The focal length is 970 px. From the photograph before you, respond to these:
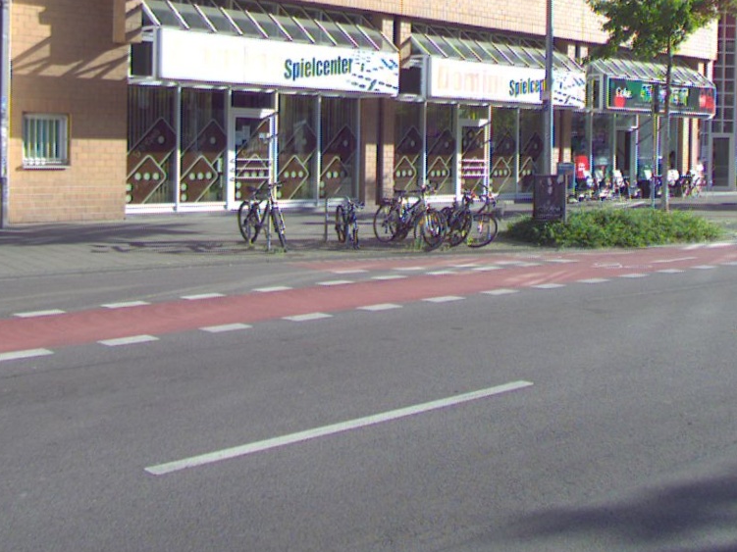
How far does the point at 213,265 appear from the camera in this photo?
45.1 feet

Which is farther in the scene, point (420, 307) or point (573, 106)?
point (573, 106)

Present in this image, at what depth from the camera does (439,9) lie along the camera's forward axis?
79.9 ft

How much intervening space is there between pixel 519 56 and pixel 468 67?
4135mm

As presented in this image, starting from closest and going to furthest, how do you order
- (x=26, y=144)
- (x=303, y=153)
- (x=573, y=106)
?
1. (x=26, y=144)
2. (x=303, y=153)
3. (x=573, y=106)

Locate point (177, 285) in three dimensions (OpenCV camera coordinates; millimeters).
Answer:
(-2268, 107, 11496)

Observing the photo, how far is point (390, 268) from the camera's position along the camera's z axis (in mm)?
13590

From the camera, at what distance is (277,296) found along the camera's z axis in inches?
420

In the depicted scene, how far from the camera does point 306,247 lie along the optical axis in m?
16.0

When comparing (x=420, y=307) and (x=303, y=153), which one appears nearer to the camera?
(x=420, y=307)

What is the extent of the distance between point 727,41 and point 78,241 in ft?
97.0

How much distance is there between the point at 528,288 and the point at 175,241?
22.4 ft

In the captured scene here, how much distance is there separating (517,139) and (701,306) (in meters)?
18.5

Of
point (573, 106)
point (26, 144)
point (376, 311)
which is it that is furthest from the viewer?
point (573, 106)

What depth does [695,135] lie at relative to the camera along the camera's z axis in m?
35.1

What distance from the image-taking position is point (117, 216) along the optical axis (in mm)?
19295

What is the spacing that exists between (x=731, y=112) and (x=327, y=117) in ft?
71.3

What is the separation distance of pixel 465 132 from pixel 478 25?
9.52 ft

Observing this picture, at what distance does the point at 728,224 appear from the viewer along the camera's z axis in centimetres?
2357

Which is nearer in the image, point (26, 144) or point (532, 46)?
point (26, 144)

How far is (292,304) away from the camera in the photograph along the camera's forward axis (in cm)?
1015

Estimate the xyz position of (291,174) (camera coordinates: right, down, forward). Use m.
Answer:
(-1.81, -2.31, 22.84)

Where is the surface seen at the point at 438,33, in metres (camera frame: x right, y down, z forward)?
(1.81, -5.99, 24.77)
